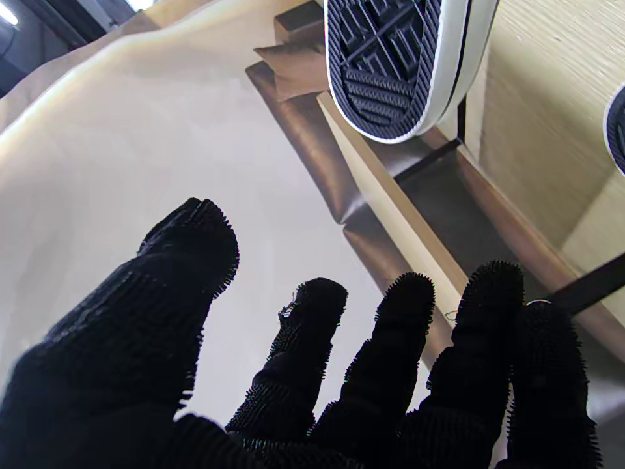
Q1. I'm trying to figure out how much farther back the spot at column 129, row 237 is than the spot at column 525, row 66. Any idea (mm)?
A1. 323 millimeters

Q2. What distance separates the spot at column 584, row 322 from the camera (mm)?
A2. 393 millimeters

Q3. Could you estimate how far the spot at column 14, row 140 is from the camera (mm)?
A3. 752 millimeters

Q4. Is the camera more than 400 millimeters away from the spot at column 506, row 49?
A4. No

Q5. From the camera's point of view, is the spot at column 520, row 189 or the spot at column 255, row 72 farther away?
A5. The spot at column 255, row 72

